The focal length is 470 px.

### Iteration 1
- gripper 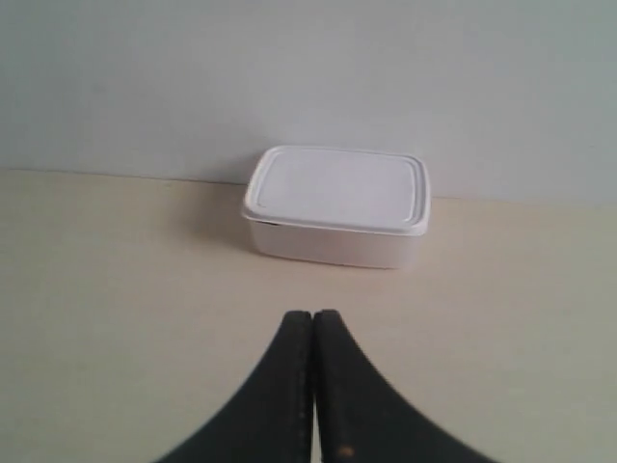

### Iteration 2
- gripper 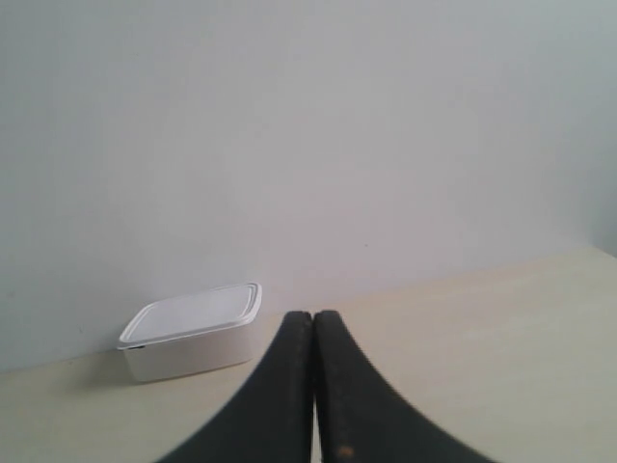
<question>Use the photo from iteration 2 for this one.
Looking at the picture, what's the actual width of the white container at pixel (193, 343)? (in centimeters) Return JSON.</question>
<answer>{"estimate_cm": 18.6}</answer>
